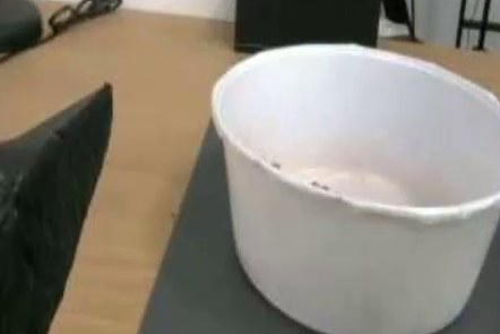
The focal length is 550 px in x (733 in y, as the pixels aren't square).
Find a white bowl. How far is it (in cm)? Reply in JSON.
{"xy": [377, 165], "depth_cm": 50.0}
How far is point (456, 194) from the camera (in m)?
0.44
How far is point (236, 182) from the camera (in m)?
0.36
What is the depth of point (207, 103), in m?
0.62
